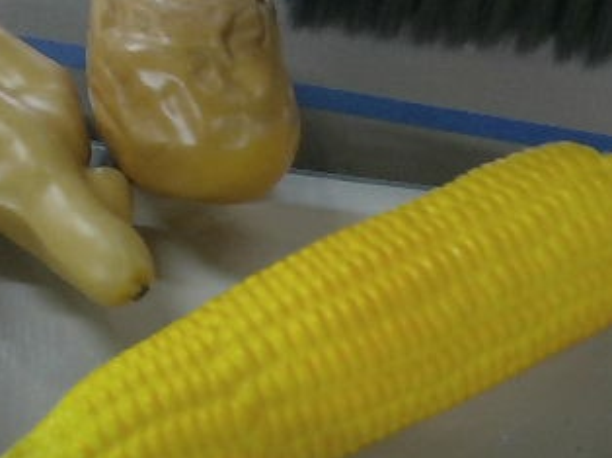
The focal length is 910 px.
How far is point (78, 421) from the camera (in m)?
0.187
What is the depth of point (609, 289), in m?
0.208
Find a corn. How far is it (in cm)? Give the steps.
Location: (427, 303)
Edge pixels: (278, 261), (364, 444)
Apparent span = sqrt((364 - 278)^2 + (444 - 261)^2) = 202 px
Real span: about 4.5 cm
Distance from the camera = focal length * real span / apparent span = 910 * 4.5 / 202 = 20.3 cm
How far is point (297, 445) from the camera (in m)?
0.190
